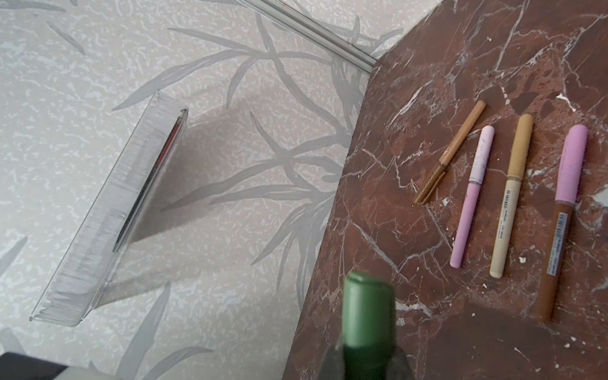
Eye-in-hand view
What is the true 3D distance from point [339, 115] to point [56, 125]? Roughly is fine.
21 inches
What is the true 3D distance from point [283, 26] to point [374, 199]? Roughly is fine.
19 inches
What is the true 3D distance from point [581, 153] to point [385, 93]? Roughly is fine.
18 inches
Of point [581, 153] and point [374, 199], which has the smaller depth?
point [581, 153]
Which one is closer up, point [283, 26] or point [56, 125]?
point [56, 125]
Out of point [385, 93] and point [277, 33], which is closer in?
point [385, 93]
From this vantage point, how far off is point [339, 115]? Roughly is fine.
32 inches
